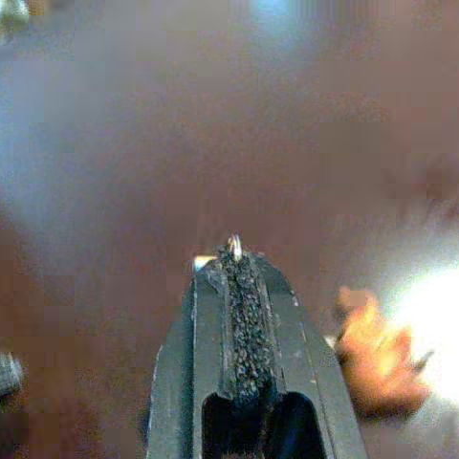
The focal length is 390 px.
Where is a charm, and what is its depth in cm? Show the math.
Pixel: (378, 352)
Endpoints: (358, 291), (398, 416)
Apparent size = √((398 - 358)² + (416 - 291)²) = 131 px
Actual size ≈ 4.1 cm
Depth = focal length · actual size / apparent size = 390 · 4.1 / 131 = 12.2 cm
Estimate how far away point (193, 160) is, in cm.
22.1
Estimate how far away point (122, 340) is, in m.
0.16
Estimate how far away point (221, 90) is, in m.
0.27
